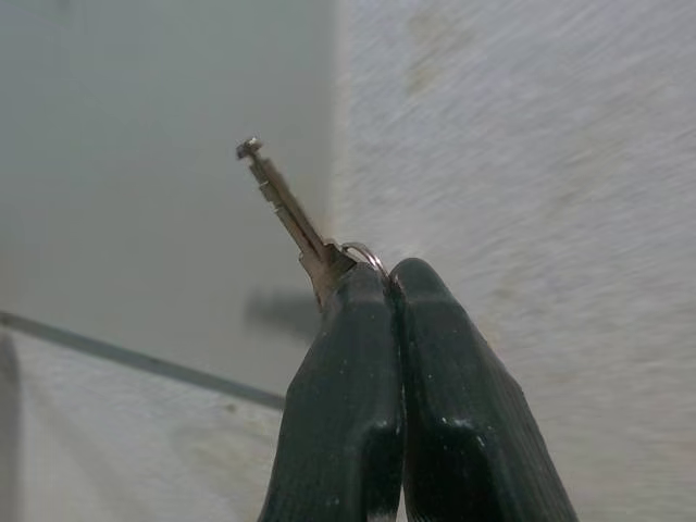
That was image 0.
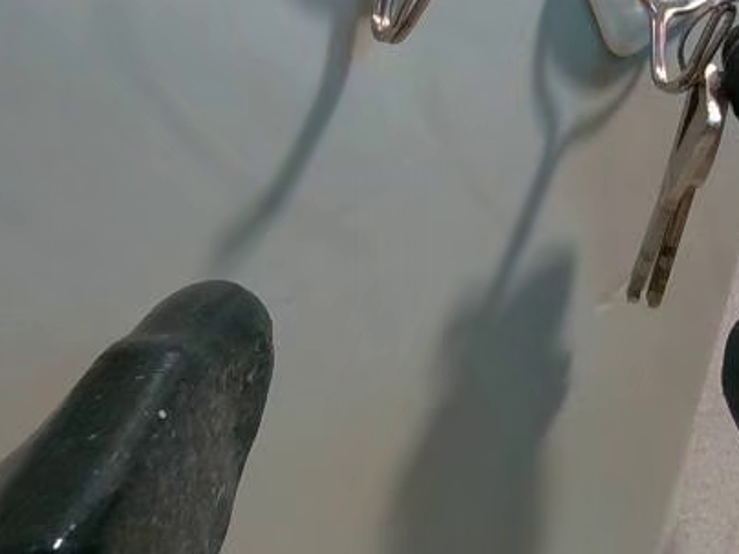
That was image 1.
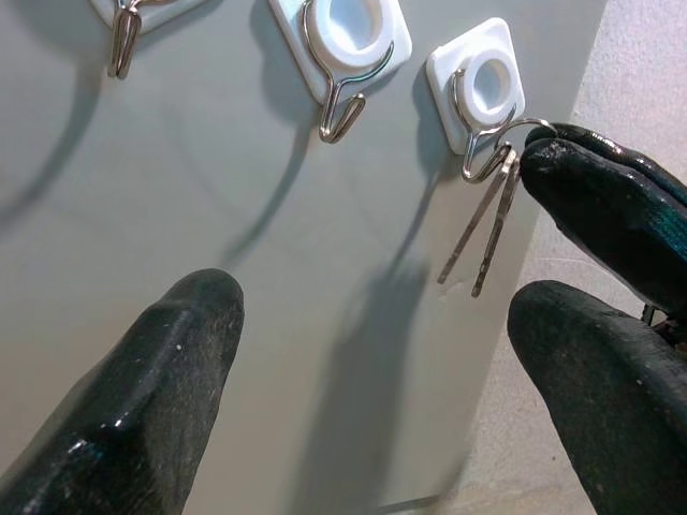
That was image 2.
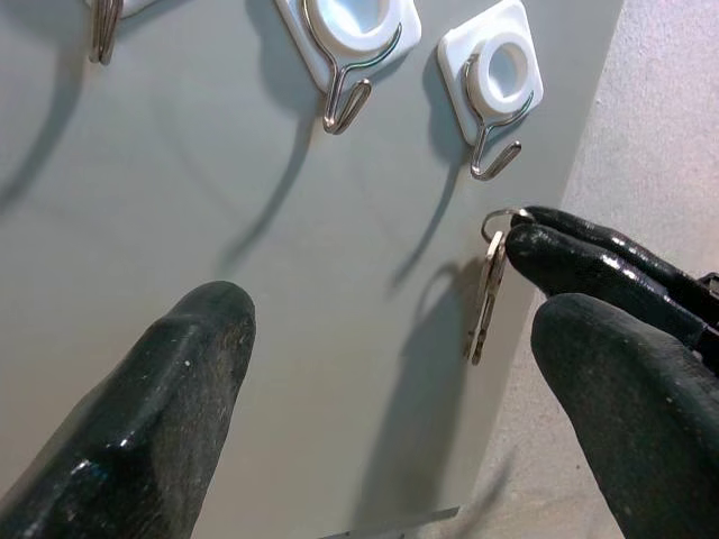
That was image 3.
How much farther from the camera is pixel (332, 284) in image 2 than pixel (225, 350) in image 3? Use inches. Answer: 4 inches
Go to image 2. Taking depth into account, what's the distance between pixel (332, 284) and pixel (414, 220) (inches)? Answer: 2 inches
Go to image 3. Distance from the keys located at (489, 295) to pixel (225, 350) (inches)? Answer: 6 inches
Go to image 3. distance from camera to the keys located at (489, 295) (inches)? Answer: 8 inches
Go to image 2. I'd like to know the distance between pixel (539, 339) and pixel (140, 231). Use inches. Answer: 5 inches
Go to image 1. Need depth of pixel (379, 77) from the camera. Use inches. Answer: 6 inches
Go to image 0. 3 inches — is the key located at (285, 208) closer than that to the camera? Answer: no
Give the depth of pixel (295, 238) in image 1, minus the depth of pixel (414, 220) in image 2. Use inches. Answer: -1 inch
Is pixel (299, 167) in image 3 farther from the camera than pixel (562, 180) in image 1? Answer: no
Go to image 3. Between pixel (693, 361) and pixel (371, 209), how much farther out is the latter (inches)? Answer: 4 inches
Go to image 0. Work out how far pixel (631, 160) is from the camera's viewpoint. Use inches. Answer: 4 inches
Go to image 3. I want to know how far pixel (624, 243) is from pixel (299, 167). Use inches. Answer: 5 inches
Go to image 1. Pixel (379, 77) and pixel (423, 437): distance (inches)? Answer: 3 inches
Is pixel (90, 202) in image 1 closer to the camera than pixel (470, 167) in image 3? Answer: yes
